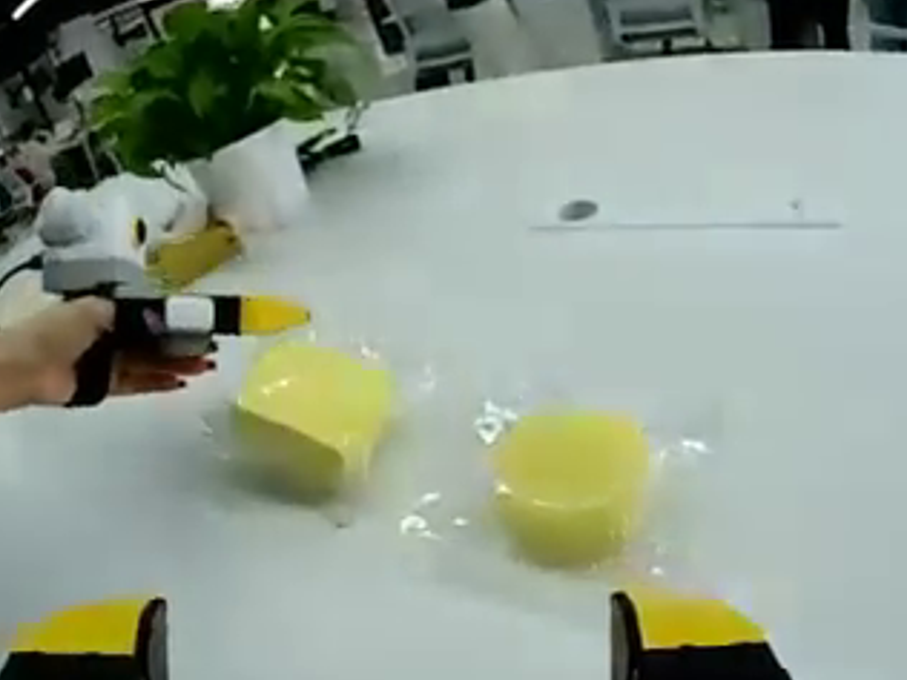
If I drag the leafy green plant straight toward the flat white strip, which way does it move in the image, left or right?
A: left
B: right
B: right
To make the round block at 566,483 as far from the camera as the leafy green plant, which way would the round block at 566,483 need to move, away from the camera or toward the camera?
A: away from the camera
B: toward the camera
A: away from the camera
Which edge should a side-to-side scan start from, right or left, if the square block at 311,420 is meant to come ahead of the round block at 566,483?
A: left
B: right
A: left
If someone said the round block at 566,483 is farther from the camera than the flat white strip, would they be wrong or right?
A: right
B: wrong
B: wrong
If this photo were mirrored top-to-bottom, would the round block at 566,483 appear on the left or right of the leafy green plant?
A: left
B: right
B: right
To drag the flat white strip away from the centre of the photo, which way should it be pulled, left or right?
A: right
B: left
A: right
